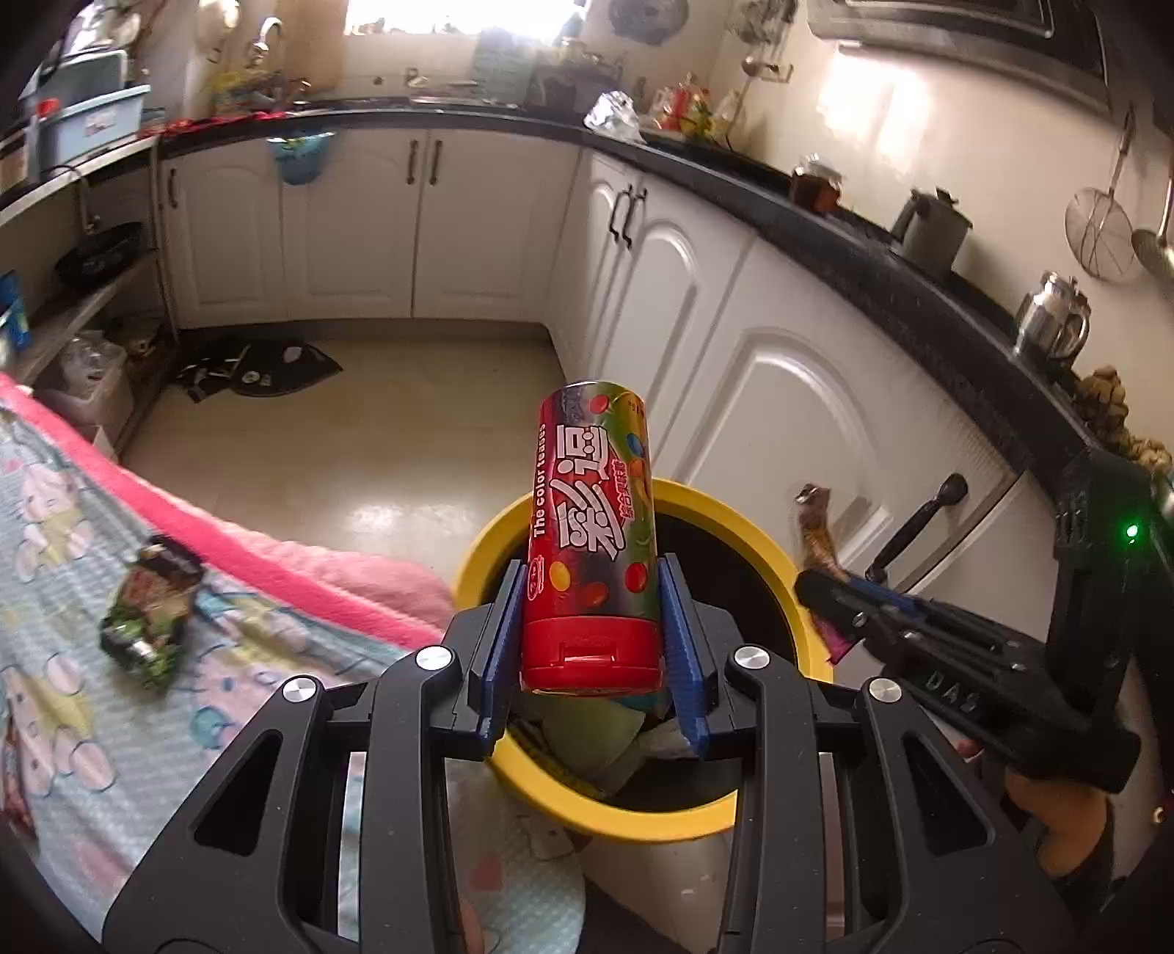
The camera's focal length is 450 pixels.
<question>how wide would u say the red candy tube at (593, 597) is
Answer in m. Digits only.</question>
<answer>0.032</answer>
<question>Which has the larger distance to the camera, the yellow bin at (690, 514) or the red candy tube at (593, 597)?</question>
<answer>yellow bin</answer>
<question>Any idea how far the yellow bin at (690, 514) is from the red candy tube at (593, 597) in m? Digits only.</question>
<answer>0.279</answer>
